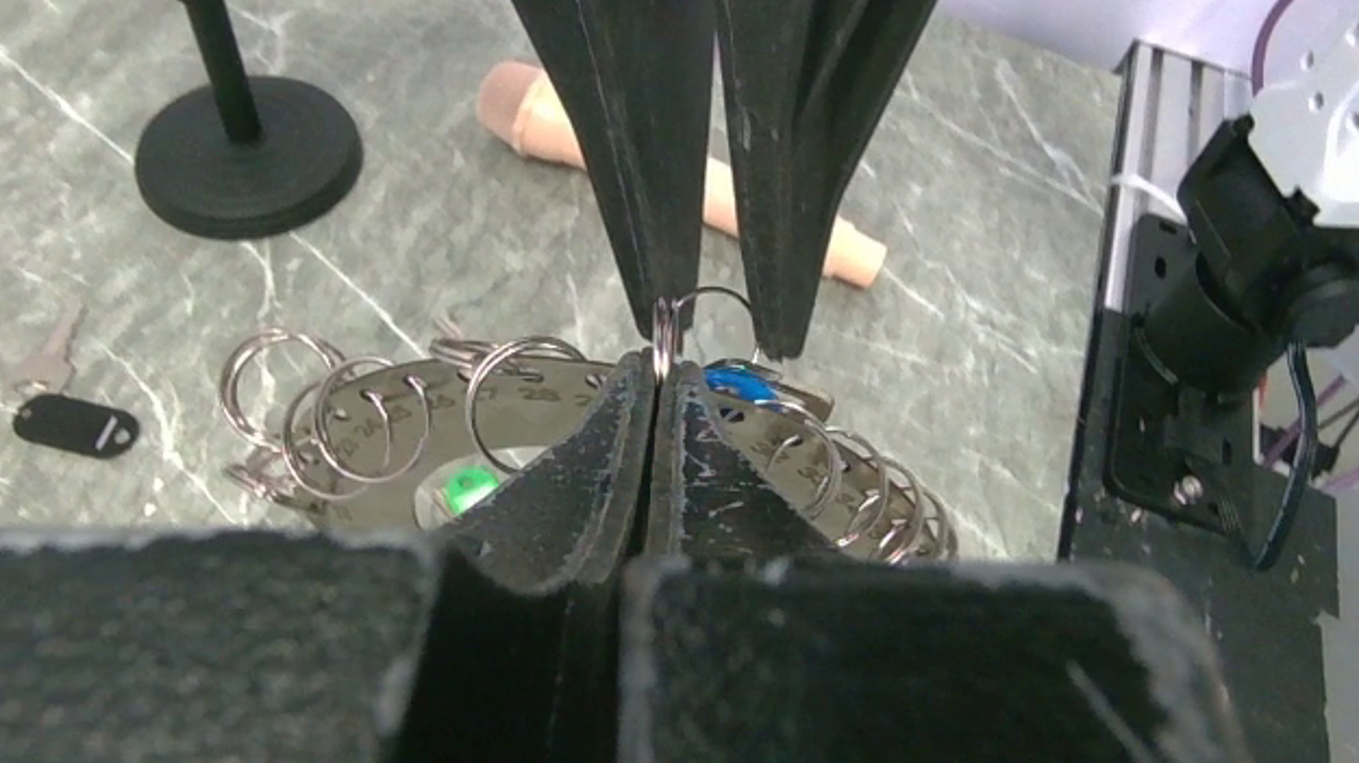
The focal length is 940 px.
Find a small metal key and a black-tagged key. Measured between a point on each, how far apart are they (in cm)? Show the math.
Small metal key: pixel (44, 370), depth ≈ 40.7 cm
Black-tagged key: pixel (88, 429), depth ≈ 39.0 cm
Difference in the image plane ≈ 3.8 cm
Depth difference = 40.7 - 39.0 = 1.7 cm
Distance = sqrt(difference in the image plane^2 + depth difference^2) = sqrt(3.8^2 + 1.7^2) = 4.2 cm
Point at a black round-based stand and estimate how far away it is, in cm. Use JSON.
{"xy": [235, 190], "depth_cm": 46.6}
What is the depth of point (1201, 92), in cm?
66.4
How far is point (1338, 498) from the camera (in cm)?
46.1
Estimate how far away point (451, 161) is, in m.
0.52
